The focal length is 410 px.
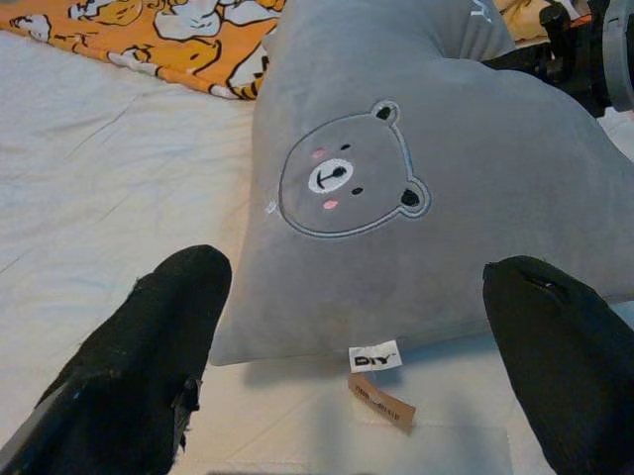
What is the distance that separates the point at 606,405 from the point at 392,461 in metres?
0.209

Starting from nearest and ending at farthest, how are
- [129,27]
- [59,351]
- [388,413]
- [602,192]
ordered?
[602,192]
[388,413]
[59,351]
[129,27]

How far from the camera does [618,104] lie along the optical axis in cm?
23.7

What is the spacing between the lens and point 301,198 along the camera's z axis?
0.738ft

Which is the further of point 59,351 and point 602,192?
point 59,351

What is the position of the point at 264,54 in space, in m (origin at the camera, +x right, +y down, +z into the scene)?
(-0.074, -0.239, 0.524)

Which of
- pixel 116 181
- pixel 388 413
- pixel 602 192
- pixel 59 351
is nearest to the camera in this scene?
pixel 602 192

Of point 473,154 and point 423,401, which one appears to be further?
point 423,401

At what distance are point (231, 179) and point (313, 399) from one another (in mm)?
237

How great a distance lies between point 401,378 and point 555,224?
0.137m

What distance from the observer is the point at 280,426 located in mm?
260

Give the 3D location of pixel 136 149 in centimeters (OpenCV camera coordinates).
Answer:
(-21.9, -10.4, 47.4)

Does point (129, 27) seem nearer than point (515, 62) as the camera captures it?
No

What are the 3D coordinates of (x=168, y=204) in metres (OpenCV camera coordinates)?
(-0.155, -0.034, 0.407)

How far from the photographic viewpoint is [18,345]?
0.333 meters

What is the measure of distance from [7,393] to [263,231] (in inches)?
9.97

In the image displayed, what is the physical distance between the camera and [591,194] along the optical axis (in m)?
0.194

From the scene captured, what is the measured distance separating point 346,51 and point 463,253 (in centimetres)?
15.9

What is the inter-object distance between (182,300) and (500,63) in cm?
28.8

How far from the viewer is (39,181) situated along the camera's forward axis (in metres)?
0.472

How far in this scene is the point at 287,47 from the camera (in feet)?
1.017

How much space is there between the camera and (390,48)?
0.261 m

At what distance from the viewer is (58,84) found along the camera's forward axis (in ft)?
2.011
